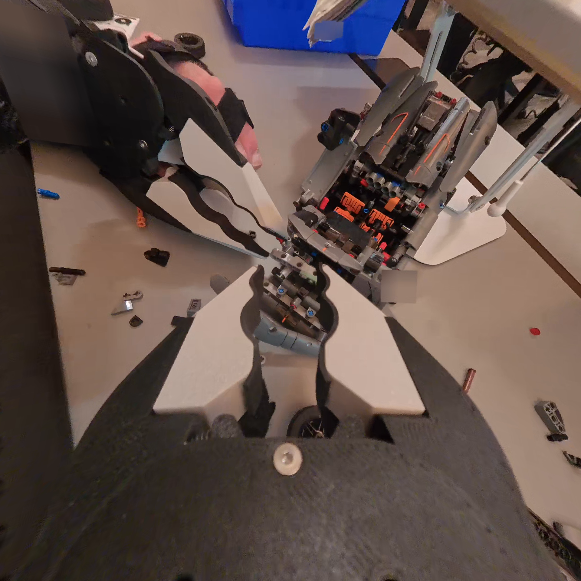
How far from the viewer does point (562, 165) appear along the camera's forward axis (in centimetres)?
86.1

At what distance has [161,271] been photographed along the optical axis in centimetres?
22.0

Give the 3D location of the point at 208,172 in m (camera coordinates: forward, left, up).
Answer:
(0.169, 0.057, 0.081)

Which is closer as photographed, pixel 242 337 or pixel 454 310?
pixel 242 337

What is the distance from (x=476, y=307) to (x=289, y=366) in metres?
0.211

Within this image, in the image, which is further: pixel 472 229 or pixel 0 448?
pixel 472 229

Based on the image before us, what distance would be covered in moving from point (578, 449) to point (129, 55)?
439mm

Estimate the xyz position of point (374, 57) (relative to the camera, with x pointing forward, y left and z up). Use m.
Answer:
(0.474, -0.164, 0.454)

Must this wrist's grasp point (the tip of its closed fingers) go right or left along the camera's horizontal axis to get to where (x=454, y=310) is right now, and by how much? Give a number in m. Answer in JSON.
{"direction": "right", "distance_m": 0.170}

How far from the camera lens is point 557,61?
15.6 centimetres

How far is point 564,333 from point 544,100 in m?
2.297

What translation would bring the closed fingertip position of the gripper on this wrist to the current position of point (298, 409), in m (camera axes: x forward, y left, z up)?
(0.038, -0.006, -0.108)

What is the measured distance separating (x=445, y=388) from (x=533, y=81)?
2.173 metres

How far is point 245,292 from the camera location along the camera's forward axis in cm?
10.6

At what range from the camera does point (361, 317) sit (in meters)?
0.094

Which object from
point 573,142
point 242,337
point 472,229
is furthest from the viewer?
point 573,142

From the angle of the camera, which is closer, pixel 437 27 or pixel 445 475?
pixel 445 475

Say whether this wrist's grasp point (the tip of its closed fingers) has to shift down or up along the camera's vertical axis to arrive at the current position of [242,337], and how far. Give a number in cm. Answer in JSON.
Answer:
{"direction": "down", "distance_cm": 3.1}

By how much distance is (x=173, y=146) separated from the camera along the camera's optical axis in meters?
0.177

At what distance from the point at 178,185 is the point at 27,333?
0.480ft

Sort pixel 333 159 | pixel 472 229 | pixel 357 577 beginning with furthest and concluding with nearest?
pixel 472 229, pixel 333 159, pixel 357 577

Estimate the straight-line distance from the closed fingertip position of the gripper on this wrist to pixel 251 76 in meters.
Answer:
0.392

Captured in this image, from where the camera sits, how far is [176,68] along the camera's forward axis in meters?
0.162

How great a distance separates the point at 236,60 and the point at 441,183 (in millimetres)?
386

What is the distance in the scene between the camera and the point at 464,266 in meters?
0.281

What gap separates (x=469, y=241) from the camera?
0.295 m

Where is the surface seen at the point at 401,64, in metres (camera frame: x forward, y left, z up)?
(0.476, -0.216, 0.441)
